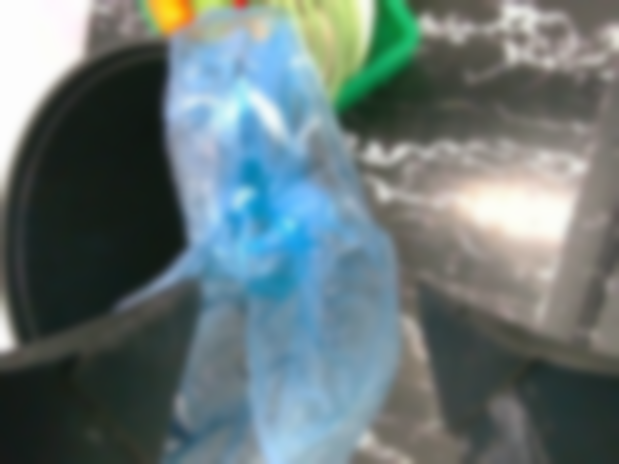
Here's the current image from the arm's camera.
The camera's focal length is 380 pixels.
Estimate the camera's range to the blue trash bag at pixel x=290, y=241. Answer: Roughly 170 mm
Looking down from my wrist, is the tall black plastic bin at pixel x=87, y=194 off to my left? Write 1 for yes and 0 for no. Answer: 1
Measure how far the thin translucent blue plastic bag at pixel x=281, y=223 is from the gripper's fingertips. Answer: Roughly 33 mm
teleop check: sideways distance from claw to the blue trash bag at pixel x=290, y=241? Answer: Left by 7 mm
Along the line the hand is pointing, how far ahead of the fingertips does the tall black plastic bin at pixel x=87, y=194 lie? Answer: Roughly 123 mm
